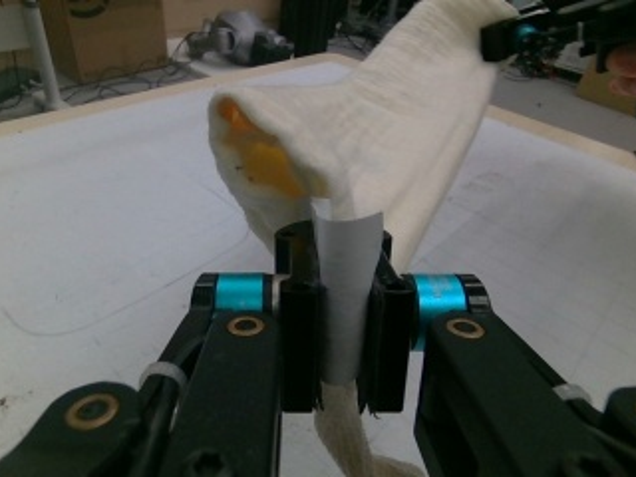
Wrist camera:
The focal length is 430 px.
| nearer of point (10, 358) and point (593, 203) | point (10, 358) |
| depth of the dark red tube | not in view |
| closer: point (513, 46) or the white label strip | the white label strip |
